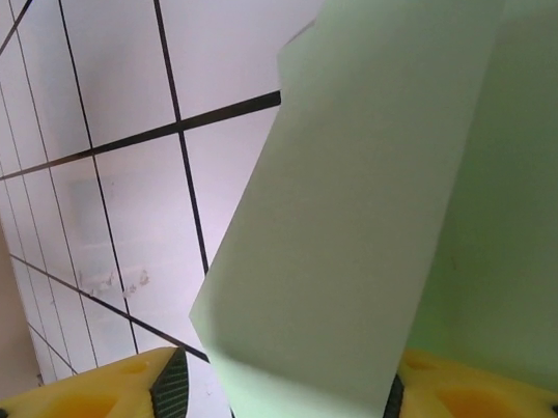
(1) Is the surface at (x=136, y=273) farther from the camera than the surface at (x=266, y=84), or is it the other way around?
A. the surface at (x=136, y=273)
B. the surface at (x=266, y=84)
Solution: A. the surface at (x=136, y=273)
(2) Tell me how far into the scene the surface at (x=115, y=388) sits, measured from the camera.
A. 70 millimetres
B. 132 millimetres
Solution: A. 70 millimetres
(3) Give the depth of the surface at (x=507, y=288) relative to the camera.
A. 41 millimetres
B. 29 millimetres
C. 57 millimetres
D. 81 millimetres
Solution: D. 81 millimetres
